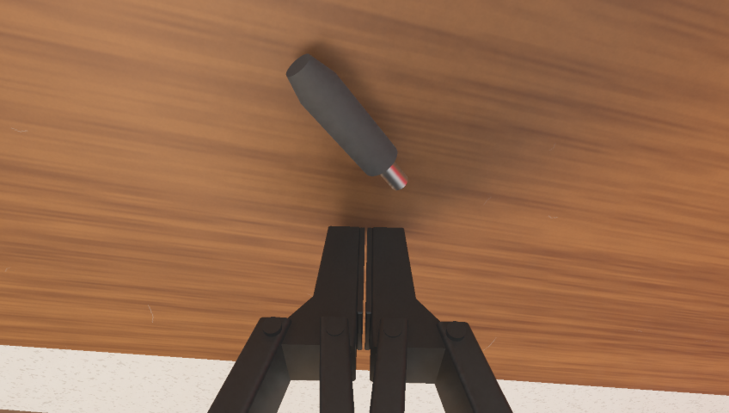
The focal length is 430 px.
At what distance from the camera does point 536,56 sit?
100 mm

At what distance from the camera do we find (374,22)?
9.3cm

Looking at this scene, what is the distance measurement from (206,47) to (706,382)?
1.081 feet

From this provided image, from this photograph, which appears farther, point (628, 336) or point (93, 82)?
point (628, 336)

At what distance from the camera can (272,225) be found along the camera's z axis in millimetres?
141

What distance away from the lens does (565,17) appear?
3.69 inches

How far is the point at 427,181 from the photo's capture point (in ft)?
0.422

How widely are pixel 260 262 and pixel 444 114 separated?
0.086 metres

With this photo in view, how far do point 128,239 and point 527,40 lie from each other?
135 millimetres

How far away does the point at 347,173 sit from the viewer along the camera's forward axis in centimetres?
12.5

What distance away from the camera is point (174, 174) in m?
0.123

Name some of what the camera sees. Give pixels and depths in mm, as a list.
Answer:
- plug (345, 120): 99 mm

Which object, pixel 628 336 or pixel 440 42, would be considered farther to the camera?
pixel 628 336

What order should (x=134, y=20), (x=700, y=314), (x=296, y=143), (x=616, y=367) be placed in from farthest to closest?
(x=616, y=367), (x=700, y=314), (x=296, y=143), (x=134, y=20)

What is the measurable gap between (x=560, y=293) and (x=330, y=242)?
110 mm

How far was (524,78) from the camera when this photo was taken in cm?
10.4

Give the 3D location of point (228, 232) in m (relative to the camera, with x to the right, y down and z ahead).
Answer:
(-0.046, 0.009, 0.142)

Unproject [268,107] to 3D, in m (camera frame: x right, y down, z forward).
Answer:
(-0.024, -0.025, 0.108)
